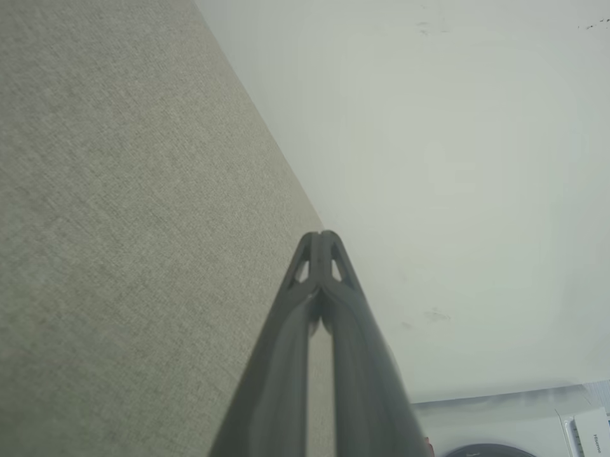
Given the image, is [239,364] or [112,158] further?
[239,364]

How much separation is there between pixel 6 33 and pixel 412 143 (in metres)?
0.566

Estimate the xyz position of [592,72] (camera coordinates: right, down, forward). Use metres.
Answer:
(0.488, -0.266, 0.469)

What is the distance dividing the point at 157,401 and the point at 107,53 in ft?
0.706

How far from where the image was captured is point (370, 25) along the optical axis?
48.6cm

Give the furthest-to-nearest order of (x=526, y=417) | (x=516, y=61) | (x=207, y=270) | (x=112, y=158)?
(x=526, y=417)
(x=516, y=61)
(x=207, y=270)
(x=112, y=158)

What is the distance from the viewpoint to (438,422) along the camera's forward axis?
3.505ft

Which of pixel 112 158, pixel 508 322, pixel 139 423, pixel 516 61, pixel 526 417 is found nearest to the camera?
pixel 139 423

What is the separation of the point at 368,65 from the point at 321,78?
84 mm

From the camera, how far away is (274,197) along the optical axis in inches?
14.13

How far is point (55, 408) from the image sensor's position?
13.7 cm

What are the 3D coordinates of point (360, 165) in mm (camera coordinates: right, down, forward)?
(112, -130, 631)

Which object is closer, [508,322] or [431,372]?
[508,322]

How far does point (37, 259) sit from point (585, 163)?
2.637 feet

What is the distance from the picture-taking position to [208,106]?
0.973 feet

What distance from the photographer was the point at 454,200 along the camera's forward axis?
2.123 feet

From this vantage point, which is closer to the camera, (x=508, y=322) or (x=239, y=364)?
(x=239, y=364)

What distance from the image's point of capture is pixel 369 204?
2.236 feet

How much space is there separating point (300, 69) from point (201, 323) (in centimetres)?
47.8

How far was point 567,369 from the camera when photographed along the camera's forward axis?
36.77 inches

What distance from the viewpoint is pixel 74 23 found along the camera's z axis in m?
0.190

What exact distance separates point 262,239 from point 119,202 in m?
0.139

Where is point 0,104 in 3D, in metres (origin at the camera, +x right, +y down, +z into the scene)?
(-0.138, -0.056, 0.144)
